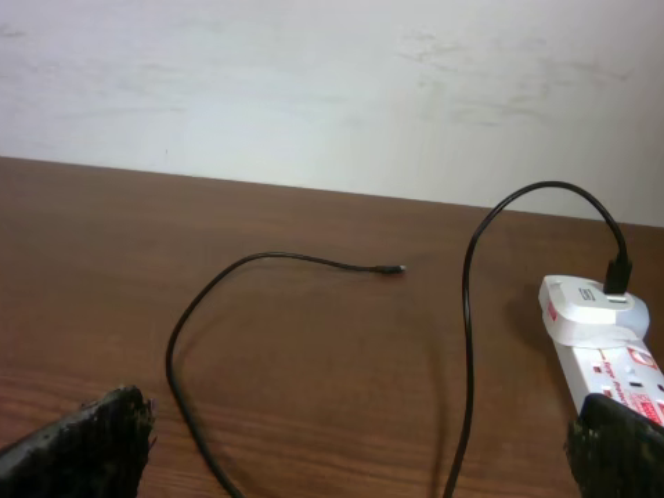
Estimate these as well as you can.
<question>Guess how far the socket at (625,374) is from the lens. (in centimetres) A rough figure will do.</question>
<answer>About 30 cm from the camera.</answer>
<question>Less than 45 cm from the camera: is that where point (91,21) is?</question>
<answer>no</answer>
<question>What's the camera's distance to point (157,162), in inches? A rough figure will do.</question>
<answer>26 in from the camera.</answer>
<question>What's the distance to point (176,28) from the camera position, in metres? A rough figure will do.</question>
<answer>Looks like 0.56 m.</answer>
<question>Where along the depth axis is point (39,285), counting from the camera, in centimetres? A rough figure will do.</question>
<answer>42 cm from the camera.</answer>
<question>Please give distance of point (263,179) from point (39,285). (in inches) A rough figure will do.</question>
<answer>It's about 12 in.</answer>
